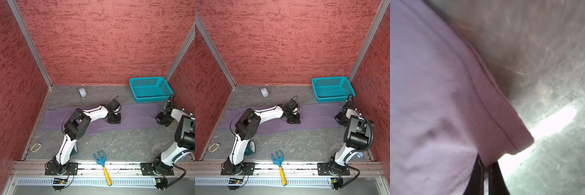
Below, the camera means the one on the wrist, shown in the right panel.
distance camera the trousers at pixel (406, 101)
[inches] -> 5.3
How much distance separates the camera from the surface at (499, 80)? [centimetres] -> 11.5
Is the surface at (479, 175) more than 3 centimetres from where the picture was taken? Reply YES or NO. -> YES
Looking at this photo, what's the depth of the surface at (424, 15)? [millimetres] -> 109
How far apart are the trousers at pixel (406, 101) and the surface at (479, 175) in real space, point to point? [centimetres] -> 12.4
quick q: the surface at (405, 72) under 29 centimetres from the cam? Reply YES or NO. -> YES
